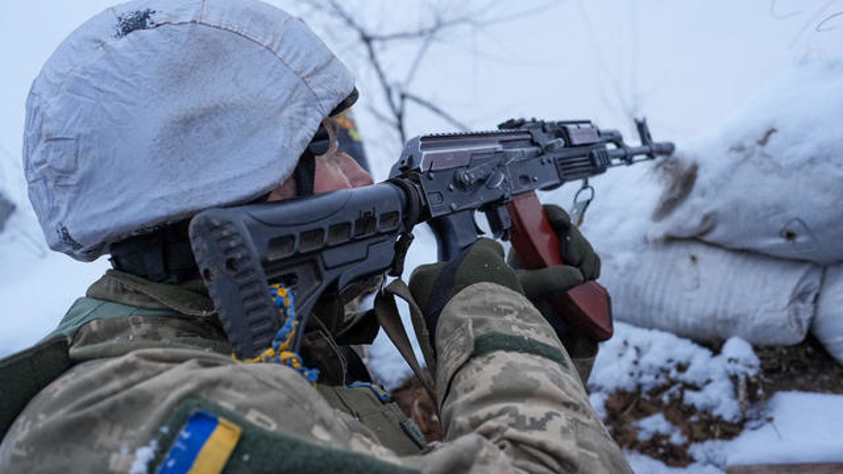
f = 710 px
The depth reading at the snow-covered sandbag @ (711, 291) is 1.288 m.
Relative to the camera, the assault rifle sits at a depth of 0.762 m.
